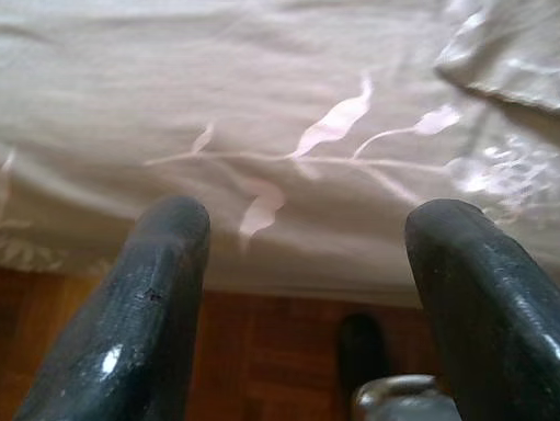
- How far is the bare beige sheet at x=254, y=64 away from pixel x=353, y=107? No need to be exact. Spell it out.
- seven centimetres
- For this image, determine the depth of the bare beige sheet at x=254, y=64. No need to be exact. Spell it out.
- twenty-nine centimetres
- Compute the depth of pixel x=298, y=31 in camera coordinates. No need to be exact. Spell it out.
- twenty-nine centimetres
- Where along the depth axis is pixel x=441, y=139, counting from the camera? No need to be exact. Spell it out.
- twenty-seven centimetres
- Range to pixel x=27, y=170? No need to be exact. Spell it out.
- thirty centimetres
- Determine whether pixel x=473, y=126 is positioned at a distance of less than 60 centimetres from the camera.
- yes
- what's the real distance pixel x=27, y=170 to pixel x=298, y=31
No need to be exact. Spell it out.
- twenty-one centimetres
